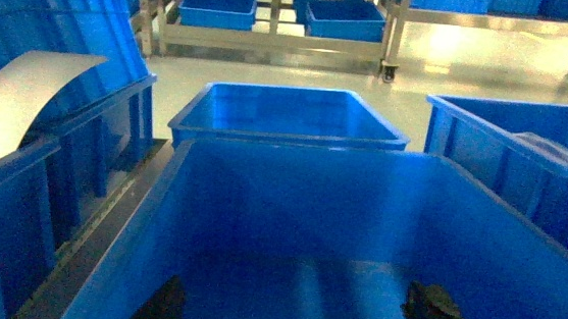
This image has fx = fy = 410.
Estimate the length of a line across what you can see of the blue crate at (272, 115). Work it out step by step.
Physical size ~ 32.4 cm
Endpoints: (178, 114), (383, 117)
Apparent size = sqrt((383 - 178)**2 + (117 - 114)**2) = 205 px
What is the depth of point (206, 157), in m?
0.49
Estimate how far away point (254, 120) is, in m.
0.93
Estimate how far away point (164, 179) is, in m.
0.37
